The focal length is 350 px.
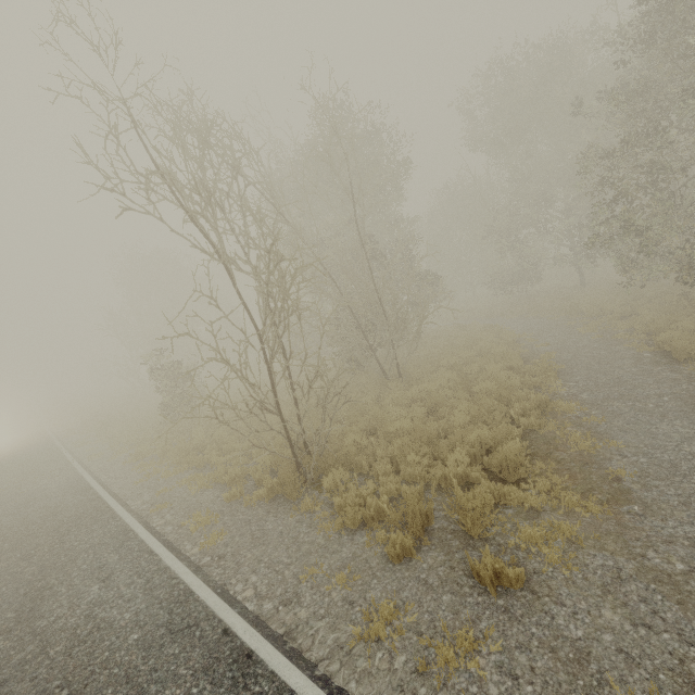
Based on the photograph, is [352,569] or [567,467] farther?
[567,467]

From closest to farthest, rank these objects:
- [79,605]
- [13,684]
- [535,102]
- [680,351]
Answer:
[13,684] < [79,605] < [680,351] < [535,102]

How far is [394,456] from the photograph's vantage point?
314 inches

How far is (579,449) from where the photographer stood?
6863 millimetres

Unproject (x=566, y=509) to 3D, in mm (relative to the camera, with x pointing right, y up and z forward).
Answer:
(3345, -2482, 5312)

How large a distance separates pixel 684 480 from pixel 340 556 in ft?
17.9

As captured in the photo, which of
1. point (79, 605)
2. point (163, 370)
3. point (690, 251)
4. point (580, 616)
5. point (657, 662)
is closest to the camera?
point (657, 662)

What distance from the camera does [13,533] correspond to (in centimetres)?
893

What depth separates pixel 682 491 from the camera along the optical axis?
17.0 feet

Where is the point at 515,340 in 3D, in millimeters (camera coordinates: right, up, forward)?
(7525, 317, 15586)

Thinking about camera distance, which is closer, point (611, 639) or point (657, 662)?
point (657, 662)

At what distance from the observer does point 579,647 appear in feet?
11.1

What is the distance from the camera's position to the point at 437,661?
3.52 metres

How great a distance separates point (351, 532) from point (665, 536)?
4.32 m

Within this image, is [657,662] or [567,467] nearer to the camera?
[657,662]

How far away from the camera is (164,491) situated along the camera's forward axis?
9.59 metres

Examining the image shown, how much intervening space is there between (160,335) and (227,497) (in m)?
30.5

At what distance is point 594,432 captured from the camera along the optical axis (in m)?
7.29

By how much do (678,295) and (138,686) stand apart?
747 inches

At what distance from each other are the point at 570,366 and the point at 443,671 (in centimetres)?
1049

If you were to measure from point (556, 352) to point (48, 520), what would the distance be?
55.6 feet
